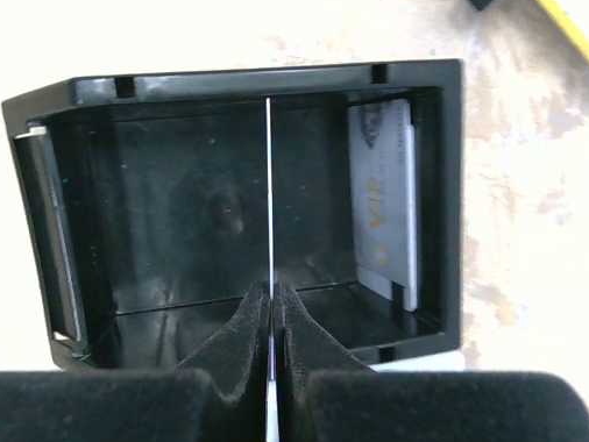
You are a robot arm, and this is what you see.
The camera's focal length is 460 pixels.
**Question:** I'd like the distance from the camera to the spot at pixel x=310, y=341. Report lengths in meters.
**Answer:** Around 0.092 m

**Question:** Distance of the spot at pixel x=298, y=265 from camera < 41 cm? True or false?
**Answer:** True

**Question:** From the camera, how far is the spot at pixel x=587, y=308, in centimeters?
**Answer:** Around 30.8 cm

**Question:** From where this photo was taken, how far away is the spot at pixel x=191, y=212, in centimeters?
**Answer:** Around 23.7 cm

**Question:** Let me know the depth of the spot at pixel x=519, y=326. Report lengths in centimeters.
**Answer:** Around 29.8 cm

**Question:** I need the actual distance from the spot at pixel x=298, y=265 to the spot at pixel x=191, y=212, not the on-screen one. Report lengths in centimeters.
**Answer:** Around 6.6 cm

